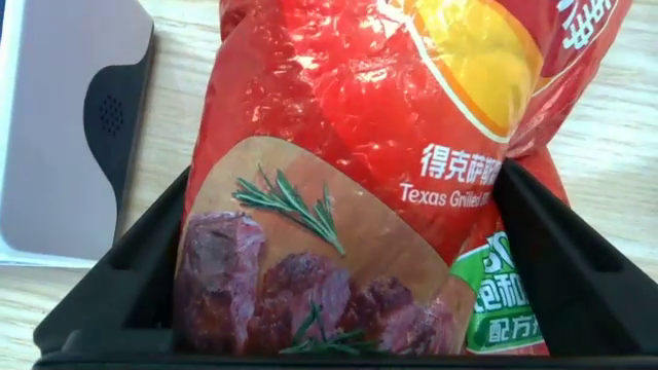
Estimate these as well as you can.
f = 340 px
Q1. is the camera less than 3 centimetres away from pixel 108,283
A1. No

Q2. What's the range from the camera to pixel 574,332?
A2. 7.7 centimetres

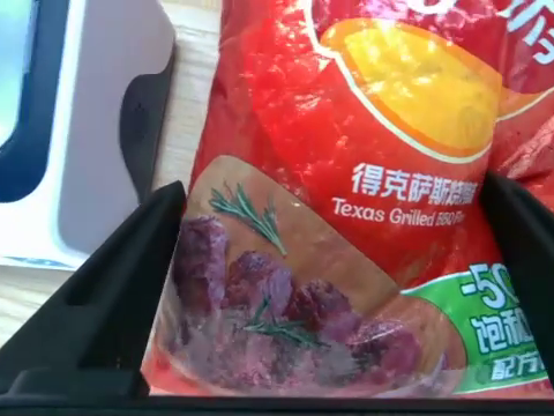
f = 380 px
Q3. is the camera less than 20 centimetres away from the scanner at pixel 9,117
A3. Yes

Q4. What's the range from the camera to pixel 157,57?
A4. 15.7 centimetres

